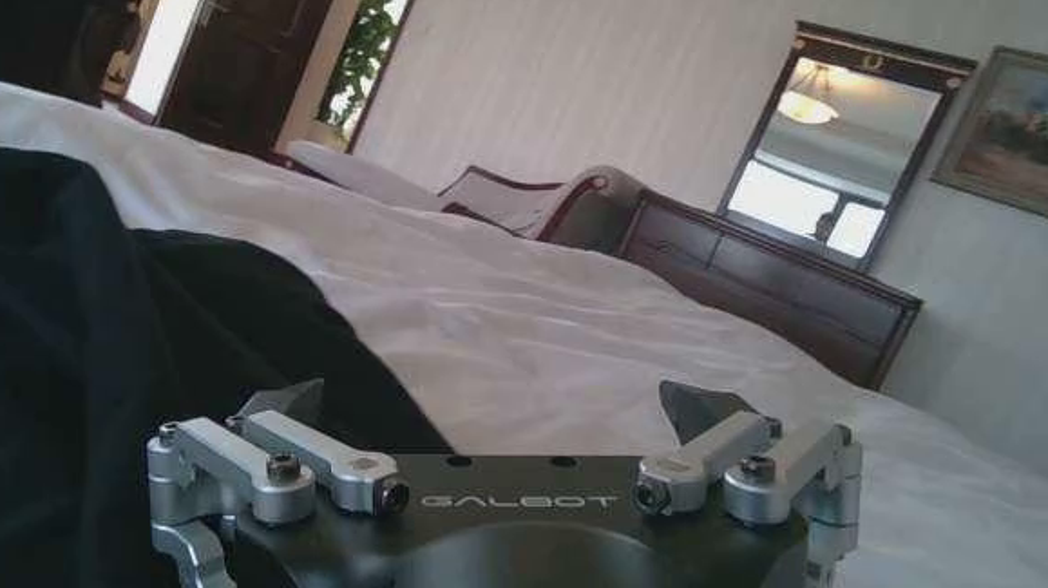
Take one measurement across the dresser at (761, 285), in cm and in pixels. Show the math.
True size ≈ 113.4 cm
Opposite edges: (628, 226), (899, 347)
Size in the image = √((899 − 628)² + (347 − 226)²) = 297 px
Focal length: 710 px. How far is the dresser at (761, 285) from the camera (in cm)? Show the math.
Depth = focal length × true size / size in the image = 710 × 113.4 / 297 = 271.1 cm
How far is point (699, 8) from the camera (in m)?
3.614
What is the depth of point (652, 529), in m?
0.117
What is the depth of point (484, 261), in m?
0.819
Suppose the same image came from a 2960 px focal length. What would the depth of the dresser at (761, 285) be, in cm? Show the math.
Depth = focal length × true size / size in the image = 2960 × 113.4 / 297 = 1130.2 cm
